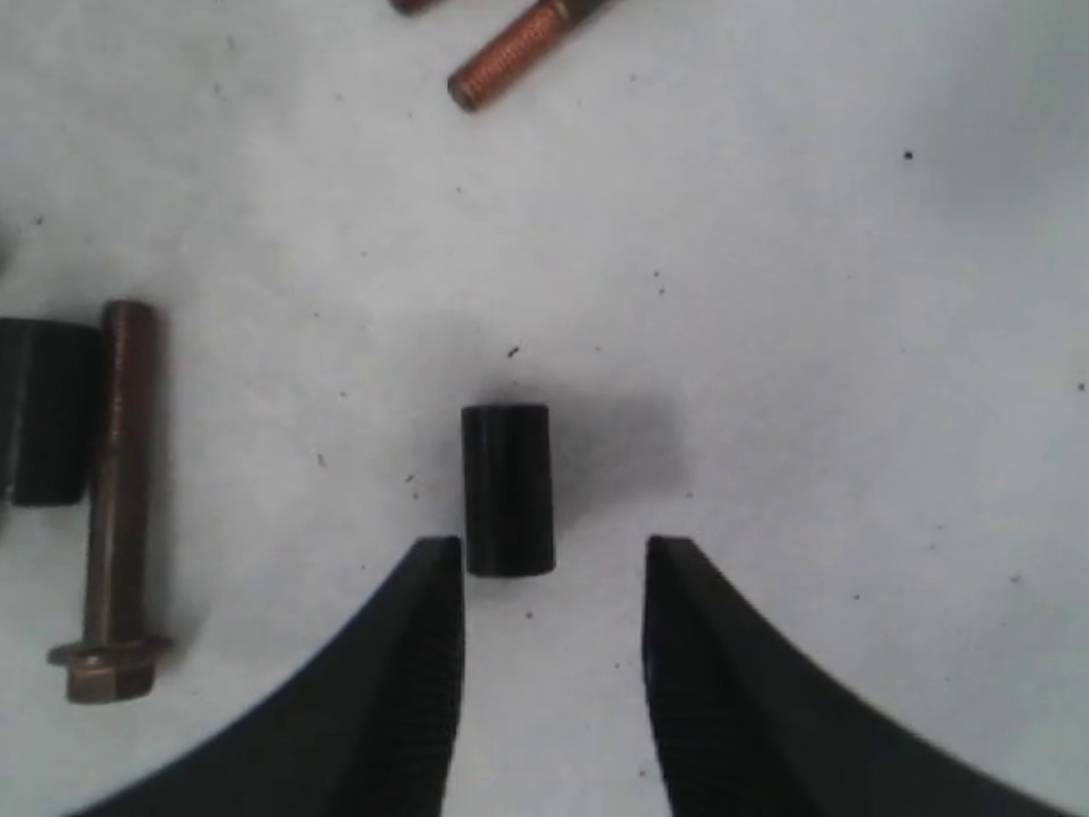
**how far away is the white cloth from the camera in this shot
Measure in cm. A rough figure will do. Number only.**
19

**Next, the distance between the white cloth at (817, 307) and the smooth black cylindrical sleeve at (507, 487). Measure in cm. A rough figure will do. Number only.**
8

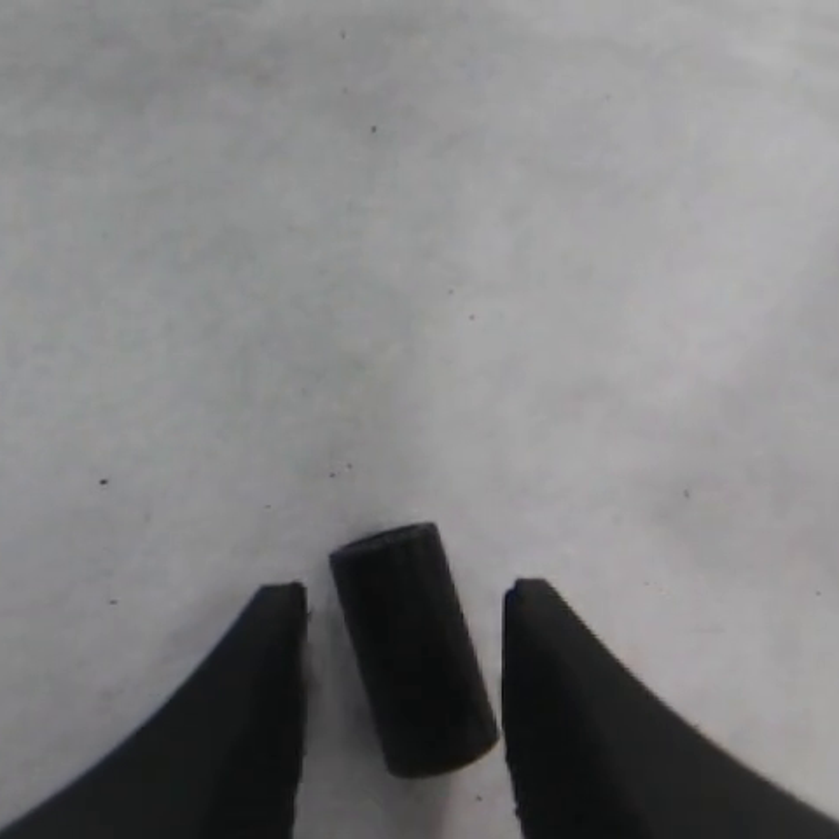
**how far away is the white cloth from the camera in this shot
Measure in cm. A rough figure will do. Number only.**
14

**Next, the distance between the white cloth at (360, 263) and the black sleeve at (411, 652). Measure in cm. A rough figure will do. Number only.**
6

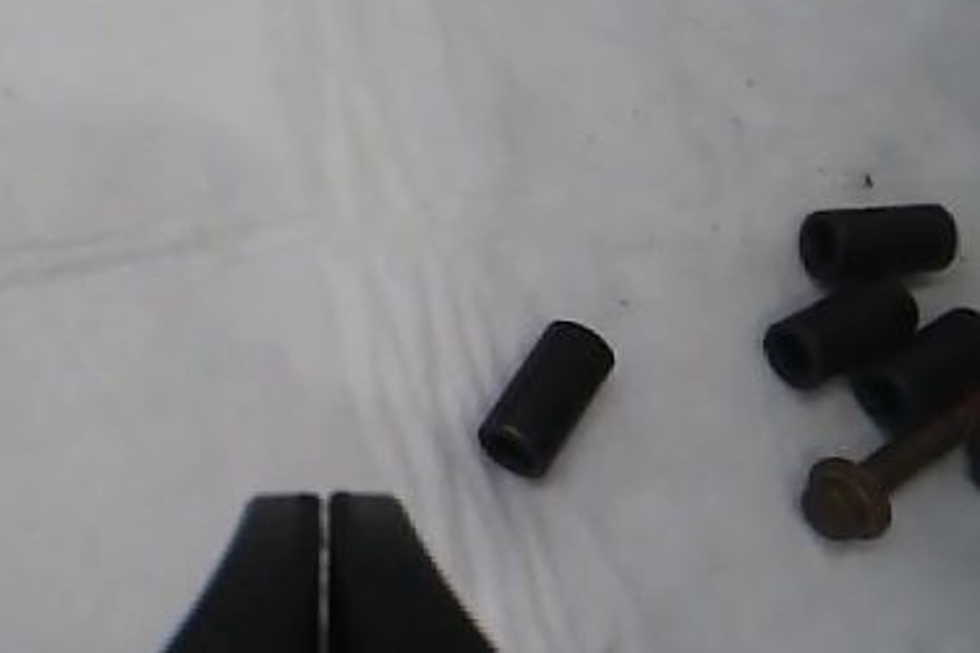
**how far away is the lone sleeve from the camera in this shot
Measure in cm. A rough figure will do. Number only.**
28

